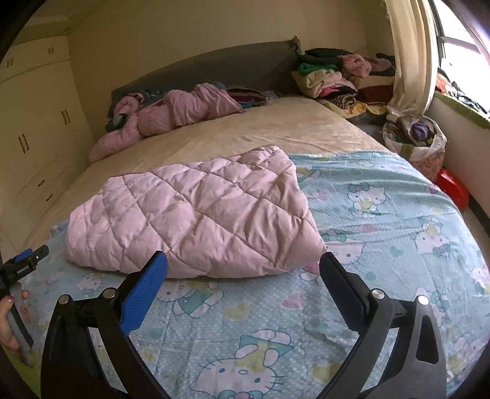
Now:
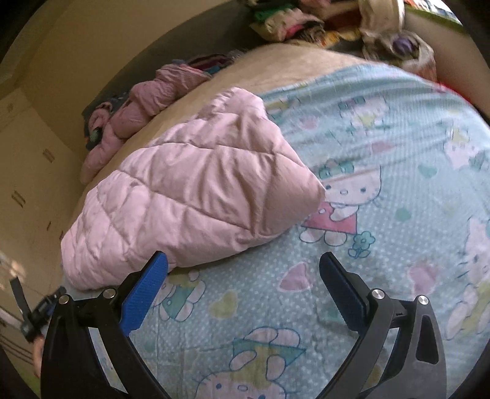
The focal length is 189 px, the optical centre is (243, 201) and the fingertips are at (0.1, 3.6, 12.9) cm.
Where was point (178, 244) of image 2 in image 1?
[221, 260]
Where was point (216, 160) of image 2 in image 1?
[263, 210]
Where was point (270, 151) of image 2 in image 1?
[300, 216]
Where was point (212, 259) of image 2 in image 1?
[238, 276]
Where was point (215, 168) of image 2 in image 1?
[261, 215]
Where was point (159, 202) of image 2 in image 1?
[210, 225]
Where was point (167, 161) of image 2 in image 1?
[216, 193]
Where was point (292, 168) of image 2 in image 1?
[311, 232]
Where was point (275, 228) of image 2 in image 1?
[289, 266]
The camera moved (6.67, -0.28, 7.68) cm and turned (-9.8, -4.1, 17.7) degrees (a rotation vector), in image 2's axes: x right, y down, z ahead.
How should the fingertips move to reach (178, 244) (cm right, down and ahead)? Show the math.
In image 1: (221, 260)
Lens distortion: small
Without the rotation = (221, 260) rotated by (9.8, 4.1, -17.7) degrees = (248, 228)
Disparity in x = 248 − 178 = 70 px
Pixels from centre = 248 − 243 = 5 px
Depth = (focal length × move right − pixels from centre × move ahead) ÷ disparity = (189 × 6.67 − 5 × 7.68) ÷ 70 = (1260.63 − 38.4) ÷ 70 = 1222.23 ÷ 70 = 17.5 cm
Right of the camera ≈ -6.4 cm
Down from the camera ≈ 4.3 cm
Offset = (right, down, depth) − fingertips = (-6.4, 4.3, 17.5) − (0.1, 3.6, 12.9) = (-6.5, 0.7, 4.6) cm
Between the fingers? no
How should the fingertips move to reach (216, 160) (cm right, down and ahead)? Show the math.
In image 1: (263, 210)
Lens distortion: small
Without the rotation = (263, 210) rotated by (9.8, 4.1, -17.7) degrees = (274, 169)
Disparity in x = 274 − 216 = 58 px
Pixels from centre = 274 − 243 = 31 px
Depth = (focal length × move right − pixels from centre × move ahead) ÷ disparity = (189 × 6.67 − 31 × 7.68) ÷ 58 = (1260.63 − 238.08) ÷ 58 = 1022.55 ÷ 58 = 17.6 cm
Right of the camera = (x − centre x) × depth ÷ focal length = (216 − 243) × 17.6 ÷ 189 = -2.5 cm
Down from the camera = (y − centre y) × depth ÷ focal length = (160 − 201) × 17.6 ÷ 189 = -3.8 cm
Offset = (right, down, depth) − fingertips = (-2.5, -3.8, 17.6) − (0.1, 3.6, 12.9) = (-2.6, -7.4, 4.7) cm
Between the fingers? no
